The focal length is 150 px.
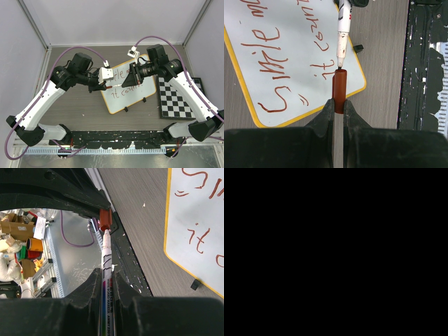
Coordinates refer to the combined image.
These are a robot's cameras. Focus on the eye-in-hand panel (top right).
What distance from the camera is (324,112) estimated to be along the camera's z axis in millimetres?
106

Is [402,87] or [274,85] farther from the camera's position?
[402,87]

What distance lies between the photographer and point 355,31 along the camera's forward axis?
0.430 metres

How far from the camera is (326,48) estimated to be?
34.3 centimetres

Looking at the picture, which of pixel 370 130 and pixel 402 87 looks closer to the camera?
pixel 370 130

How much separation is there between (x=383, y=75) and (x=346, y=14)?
0.332 m

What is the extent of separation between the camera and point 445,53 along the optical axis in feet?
1.309

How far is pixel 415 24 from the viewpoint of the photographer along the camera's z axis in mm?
411

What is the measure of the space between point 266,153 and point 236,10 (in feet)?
0.924

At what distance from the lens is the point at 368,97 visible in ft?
1.387

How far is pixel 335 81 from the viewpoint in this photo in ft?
0.439

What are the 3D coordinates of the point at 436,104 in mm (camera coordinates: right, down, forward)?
(273, 56, 397)

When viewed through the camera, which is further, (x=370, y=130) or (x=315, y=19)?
(x=315, y=19)

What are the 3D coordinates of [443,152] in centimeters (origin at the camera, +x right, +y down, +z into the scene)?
(2.3, 1.5, 3.1)

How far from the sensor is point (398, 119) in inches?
16.32

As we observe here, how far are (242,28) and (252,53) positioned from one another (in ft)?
0.136

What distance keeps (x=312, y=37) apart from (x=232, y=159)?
317mm
